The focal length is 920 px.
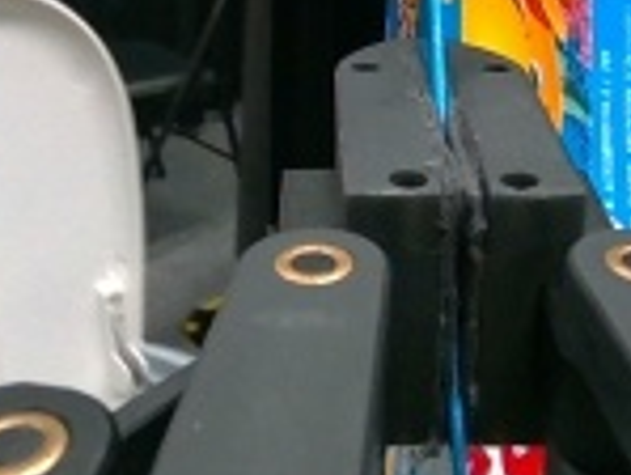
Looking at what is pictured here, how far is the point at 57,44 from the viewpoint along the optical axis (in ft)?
0.799

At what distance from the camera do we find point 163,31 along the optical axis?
2374 mm

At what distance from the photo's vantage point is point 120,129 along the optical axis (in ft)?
0.873

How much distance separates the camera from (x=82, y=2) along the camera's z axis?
233.8 centimetres

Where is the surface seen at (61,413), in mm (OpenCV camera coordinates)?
(-17, 12, 64)

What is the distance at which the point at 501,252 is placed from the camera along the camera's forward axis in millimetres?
85

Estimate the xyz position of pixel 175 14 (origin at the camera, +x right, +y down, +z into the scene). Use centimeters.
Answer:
(-35.8, -57.5, 234.7)

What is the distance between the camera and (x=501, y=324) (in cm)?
8.7

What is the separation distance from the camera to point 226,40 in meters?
2.120

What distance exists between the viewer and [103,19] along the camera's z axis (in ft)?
7.811

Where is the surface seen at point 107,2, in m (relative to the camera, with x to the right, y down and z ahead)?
(-0.537, -0.613, 2.370)

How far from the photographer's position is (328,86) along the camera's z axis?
1.672 metres
